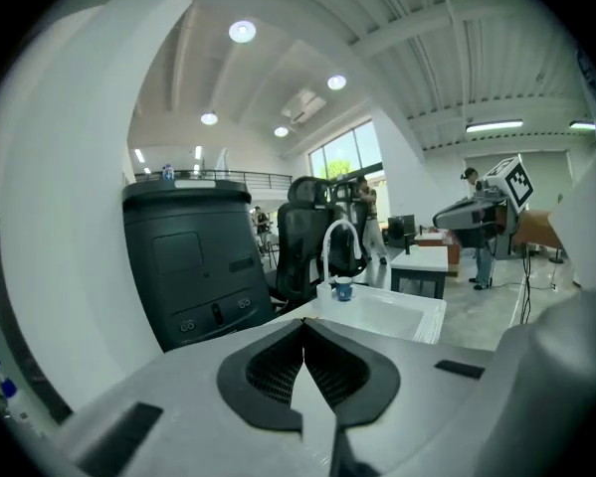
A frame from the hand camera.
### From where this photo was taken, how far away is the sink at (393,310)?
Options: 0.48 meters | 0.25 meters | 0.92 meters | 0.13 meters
0.48 meters

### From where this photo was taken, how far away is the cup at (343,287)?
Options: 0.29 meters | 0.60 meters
0.60 meters

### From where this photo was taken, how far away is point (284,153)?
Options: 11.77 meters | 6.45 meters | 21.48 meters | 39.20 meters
6.45 meters

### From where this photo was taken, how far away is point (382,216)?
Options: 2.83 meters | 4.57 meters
4.57 meters

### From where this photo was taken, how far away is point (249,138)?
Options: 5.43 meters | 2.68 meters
5.43 meters

